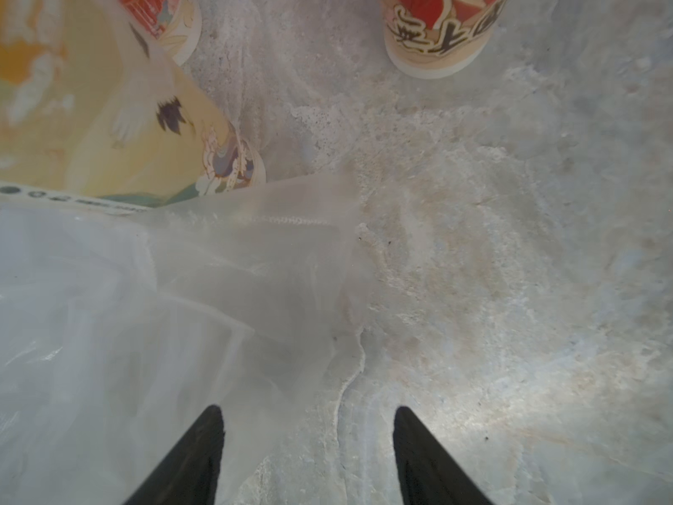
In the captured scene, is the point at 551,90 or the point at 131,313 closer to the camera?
the point at 551,90

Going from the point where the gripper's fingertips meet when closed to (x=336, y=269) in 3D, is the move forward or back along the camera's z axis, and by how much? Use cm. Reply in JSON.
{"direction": "forward", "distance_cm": 8.5}

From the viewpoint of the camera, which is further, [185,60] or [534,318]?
[185,60]

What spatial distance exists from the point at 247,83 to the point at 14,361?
312 mm

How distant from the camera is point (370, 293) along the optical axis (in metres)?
0.175

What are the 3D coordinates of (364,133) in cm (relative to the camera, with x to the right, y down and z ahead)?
(1.7, -6.9, 18.0)

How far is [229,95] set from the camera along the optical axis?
0.198 meters

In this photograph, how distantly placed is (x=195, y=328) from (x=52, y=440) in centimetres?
17.4

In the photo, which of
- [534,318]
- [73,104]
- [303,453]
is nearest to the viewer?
[73,104]

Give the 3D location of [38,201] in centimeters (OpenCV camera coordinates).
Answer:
(-9.1, -1.5, 7.8)

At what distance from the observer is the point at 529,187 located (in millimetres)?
162

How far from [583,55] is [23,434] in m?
0.481

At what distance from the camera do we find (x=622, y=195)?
15.4 cm

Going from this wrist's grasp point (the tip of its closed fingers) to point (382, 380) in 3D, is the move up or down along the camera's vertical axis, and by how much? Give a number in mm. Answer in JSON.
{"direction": "down", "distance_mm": 20}

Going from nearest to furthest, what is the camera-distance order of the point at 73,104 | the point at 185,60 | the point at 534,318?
the point at 73,104 < the point at 534,318 < the point at 185,60

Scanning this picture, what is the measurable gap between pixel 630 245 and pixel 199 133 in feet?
0.689

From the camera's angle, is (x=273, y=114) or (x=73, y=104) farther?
(x=273, y=114)

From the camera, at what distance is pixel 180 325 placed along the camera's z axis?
19.9 centimetres

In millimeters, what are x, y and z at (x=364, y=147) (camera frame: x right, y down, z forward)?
(16, -61, 179)

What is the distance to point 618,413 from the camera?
151mm

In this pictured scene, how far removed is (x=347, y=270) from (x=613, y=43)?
6.85 inches

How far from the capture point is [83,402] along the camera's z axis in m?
0.214

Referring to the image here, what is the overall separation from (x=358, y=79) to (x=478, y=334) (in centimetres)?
16.0

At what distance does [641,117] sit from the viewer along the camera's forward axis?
0.507ft

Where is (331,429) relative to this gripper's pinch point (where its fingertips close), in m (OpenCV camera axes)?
(0.005, 0.052, 0.083)

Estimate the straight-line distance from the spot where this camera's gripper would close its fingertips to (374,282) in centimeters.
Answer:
9.3

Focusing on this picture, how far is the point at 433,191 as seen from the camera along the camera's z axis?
17.1 cm
